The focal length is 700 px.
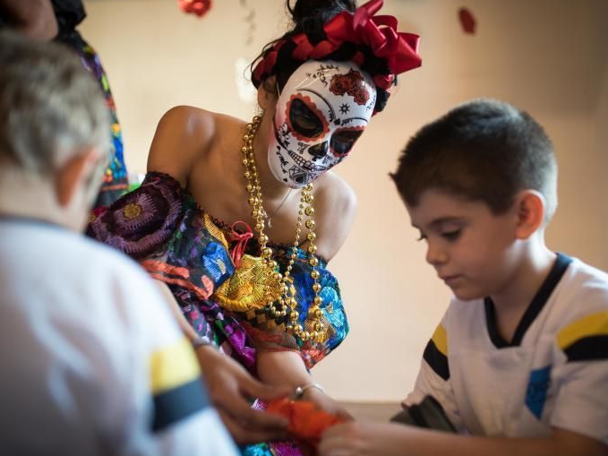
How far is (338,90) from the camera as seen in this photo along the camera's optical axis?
1.29 metres

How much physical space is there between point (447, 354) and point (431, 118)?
5.74ft

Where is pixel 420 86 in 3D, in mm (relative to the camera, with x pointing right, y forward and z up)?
(444, 2662, 539)

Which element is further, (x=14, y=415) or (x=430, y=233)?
(x=430, y=233)

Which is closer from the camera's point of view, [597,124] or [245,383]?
[245,383]

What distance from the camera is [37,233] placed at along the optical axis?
0.60 metres

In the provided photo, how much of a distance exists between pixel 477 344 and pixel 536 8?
1.95m

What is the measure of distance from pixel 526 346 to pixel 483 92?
6.16ft

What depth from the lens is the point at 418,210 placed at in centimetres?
97

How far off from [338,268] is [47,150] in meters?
2.14

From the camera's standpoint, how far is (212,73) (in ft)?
9.10

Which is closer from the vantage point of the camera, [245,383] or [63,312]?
[63,312]

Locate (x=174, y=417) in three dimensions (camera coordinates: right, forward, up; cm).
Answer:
(-11, 60, -16)

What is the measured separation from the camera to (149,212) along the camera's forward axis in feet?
4.06

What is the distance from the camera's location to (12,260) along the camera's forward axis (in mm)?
571

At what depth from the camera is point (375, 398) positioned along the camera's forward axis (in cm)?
269

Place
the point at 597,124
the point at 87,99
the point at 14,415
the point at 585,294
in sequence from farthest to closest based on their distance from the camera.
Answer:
the point at 597,124 → the point at 585,294 → the point at 87,99 → the point at 14,415

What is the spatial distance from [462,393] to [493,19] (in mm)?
1952

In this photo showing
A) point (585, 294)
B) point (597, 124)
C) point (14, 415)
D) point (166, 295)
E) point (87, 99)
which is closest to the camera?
point (14, 415)

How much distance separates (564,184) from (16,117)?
7.50 feet

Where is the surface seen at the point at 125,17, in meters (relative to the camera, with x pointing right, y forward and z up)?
(-0.71, 2.81, 0.84)

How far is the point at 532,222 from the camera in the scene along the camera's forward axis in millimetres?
937

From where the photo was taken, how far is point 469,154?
3.11 feet
